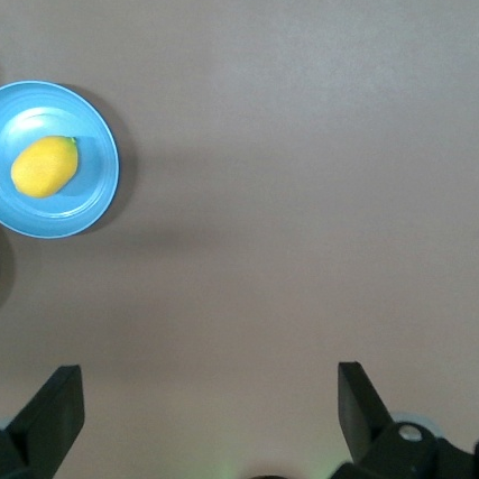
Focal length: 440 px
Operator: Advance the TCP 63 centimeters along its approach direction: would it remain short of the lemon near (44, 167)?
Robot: no
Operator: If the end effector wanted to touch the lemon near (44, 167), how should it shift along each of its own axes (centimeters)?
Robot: 21.7 to the left / 7.1 up / 35.8 forward
